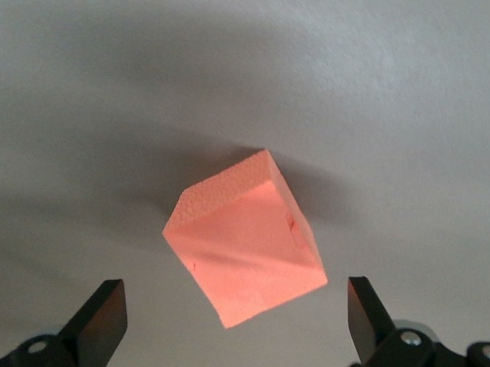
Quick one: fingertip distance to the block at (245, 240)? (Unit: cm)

2.5 cm

